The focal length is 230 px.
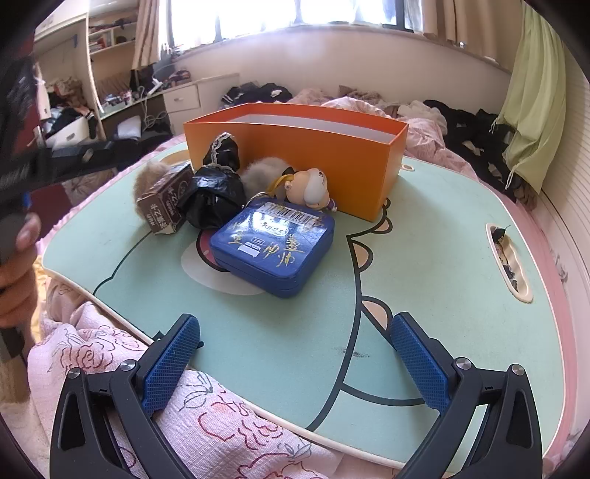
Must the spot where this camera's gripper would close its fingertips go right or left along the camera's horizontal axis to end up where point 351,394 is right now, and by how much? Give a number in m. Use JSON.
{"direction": "right", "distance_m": 0.026}

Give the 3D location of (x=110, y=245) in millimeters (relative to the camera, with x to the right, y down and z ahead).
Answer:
(-181, -5, 170)

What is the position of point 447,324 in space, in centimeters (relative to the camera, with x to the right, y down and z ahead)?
(9.6, 4.6, 11.5)

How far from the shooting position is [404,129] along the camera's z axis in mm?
184

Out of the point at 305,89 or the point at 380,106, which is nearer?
the point at 380,106

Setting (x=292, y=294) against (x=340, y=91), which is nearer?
(x=292, y=294)

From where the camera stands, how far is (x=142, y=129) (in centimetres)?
133.2

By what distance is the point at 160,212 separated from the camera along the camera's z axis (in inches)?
6.45

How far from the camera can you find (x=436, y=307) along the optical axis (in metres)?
0.124

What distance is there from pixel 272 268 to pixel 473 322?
137 mm

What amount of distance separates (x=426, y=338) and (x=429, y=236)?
4.84 inches

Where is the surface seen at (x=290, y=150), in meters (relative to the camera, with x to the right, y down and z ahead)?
(-0.004, -0.084, 0.177)

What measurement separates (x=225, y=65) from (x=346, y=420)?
191.4cm

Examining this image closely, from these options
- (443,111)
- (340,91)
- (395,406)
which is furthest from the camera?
(340,91)

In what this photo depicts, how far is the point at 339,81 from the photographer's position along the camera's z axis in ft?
3.424

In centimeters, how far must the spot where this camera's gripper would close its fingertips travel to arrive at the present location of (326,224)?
6.0

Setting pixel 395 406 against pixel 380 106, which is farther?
pixel 380 106

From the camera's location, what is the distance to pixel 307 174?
0.162m

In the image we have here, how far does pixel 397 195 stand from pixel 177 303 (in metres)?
0.226

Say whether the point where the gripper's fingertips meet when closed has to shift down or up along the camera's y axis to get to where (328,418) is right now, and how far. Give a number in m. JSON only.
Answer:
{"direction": "down", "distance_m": 0.039}

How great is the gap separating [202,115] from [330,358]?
5.002 ft

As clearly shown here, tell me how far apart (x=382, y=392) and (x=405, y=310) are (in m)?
0.054

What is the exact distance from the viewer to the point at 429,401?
0.199ft

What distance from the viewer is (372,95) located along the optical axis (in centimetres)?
97.7

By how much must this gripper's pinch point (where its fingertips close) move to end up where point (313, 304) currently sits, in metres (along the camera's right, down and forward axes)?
(0.010, -0.006, 0.001)

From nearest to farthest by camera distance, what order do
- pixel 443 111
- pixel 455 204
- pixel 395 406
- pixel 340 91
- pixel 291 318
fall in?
pixel 395 406 → pixel 291 318 → pixel 455 204 → pixel 443 111 → pixel 340 91

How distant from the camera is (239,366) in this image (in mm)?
102
